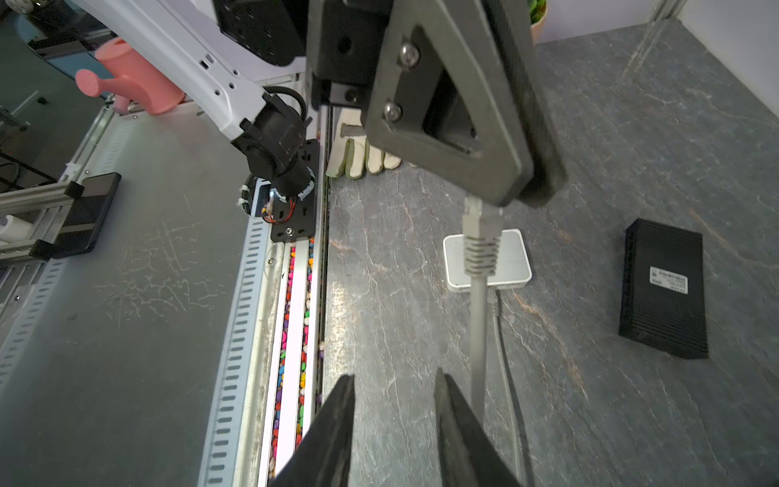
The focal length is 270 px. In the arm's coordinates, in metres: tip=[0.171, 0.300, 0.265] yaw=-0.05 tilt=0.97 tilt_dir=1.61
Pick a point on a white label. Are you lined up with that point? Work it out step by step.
White label: at (666, 279)
Spot straight below the gripper: (419, 391)
Offset right in the image ~ 0.287 m
Offset up in the image ~ 0.101 m
Image right, in the arm's axes = (cos(yaw), sin(yaw)) = (cos(-0.05), sin(-0.05)) = (0.999, -0.050)
Image up, in the arm's axes = (-sin(yaw), cos(yaw)) = (0.050, 0.999)
Move = offset right * image right + offset up * image up = 0.287 * (0.999, -0.050) + 0.101 * (0.050, 0.999) = (0.292, 0.087) m
New position = tip + move = (0.171, 0.300) + (0.292, 0.087) = (0.463, 0.387) m
Distance to move = sqrt(0.292**2 + 0.087**2) = 0.305 m
Lined up (within 0.02 m)? 0.305 >= 0.02, so no
